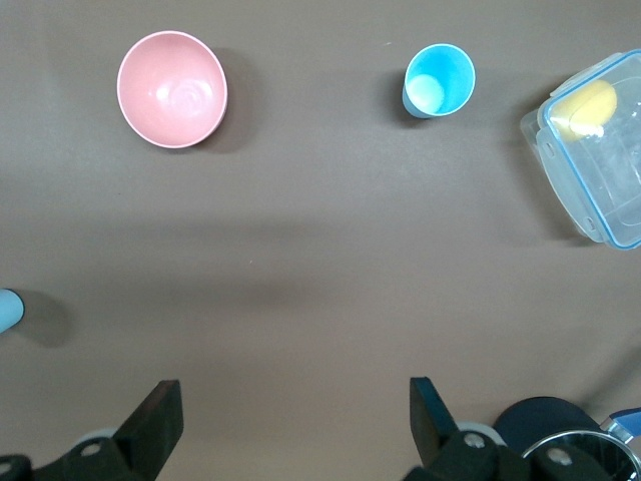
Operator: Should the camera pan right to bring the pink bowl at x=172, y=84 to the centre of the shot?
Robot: no
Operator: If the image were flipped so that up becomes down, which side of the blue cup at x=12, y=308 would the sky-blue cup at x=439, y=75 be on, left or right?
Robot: right
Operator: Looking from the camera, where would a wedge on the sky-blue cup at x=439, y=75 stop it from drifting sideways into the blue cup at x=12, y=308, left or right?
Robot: left
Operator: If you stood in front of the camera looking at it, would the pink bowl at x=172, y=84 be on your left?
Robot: no
